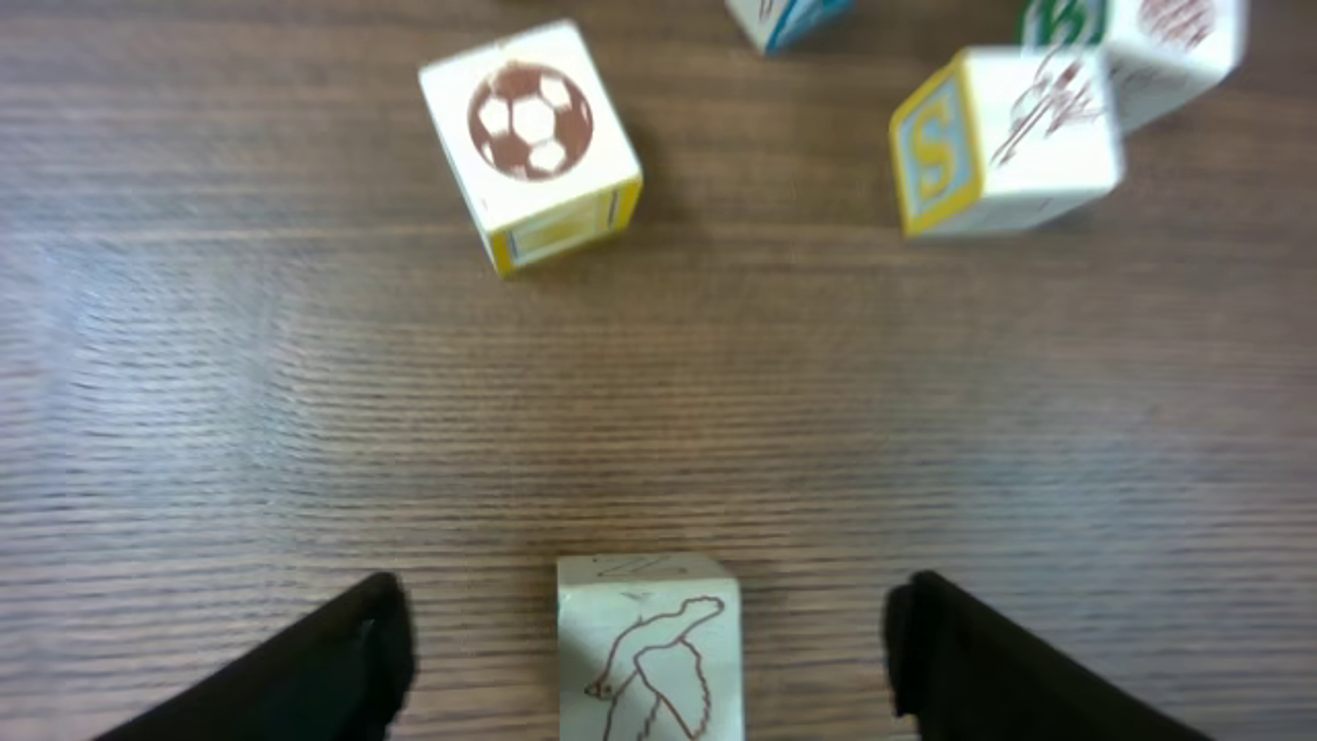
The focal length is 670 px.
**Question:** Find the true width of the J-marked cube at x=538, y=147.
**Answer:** From the image, the width of the J-marked cube at x=538, y=147 is estimated at 0.029 m.

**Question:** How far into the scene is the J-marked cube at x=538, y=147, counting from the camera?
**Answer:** From the lens, the J-marked cube at x=538, y=147 is about 0.114 m away.

